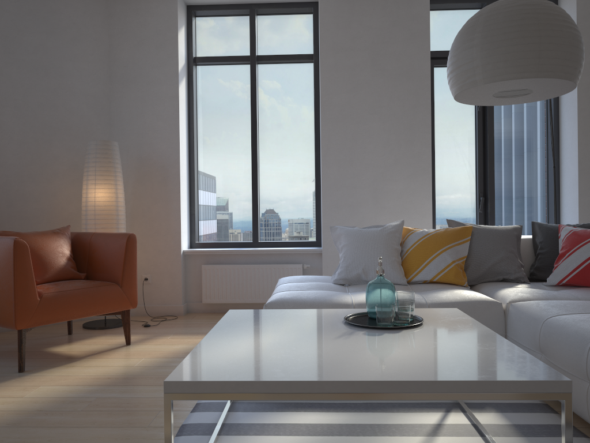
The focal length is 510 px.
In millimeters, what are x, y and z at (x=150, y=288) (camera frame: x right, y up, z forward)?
(-1336, -621, 4729)

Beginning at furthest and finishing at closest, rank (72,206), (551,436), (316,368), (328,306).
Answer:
(72,206) > (328,306) > (551,436) > (316,368)

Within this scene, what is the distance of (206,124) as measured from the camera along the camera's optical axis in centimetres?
517

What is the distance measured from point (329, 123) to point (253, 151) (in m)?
0.84

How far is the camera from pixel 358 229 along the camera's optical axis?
364cm

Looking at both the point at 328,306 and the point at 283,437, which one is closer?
the point at 283,437

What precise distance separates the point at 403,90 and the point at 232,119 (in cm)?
171

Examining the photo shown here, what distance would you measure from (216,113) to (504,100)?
126 inches

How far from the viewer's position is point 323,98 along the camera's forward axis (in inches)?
183

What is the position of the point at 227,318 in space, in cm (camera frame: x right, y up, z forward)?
(-30, -43, 225)

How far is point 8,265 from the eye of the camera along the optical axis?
2.96m

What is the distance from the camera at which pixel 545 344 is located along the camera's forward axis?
7.60 ft

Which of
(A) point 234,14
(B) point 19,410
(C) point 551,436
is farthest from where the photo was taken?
(A) point 234,14

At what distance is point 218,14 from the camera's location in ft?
16.9

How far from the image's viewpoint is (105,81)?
185 inches

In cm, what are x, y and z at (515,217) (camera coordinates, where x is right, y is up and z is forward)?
(218, 4, 506)

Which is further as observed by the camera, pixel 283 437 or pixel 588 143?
pixel 588 143

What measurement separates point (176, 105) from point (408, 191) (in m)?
2.27

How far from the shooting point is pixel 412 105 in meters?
4.63

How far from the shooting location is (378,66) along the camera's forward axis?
4642 millimetres

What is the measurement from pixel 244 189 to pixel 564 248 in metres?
2.96

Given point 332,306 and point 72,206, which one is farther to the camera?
point 72,206

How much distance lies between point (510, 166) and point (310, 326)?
12.4 feet
